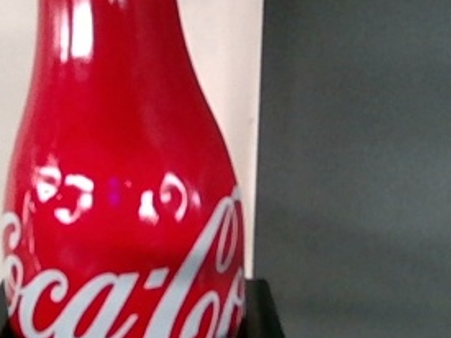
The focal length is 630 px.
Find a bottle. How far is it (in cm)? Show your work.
Pixel: (123, 214)
Edge pixels: (13, 155), (227, 155)
Span in pixels = 227 - 13 = 214 px
Physical span ~ 3.8 cm
Depth = focal length * physical span / span in pixels = 630 * 3.8 / 214 = 11.2 cm
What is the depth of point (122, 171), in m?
0.104
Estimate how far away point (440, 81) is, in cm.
22.3
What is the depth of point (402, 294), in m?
0.235
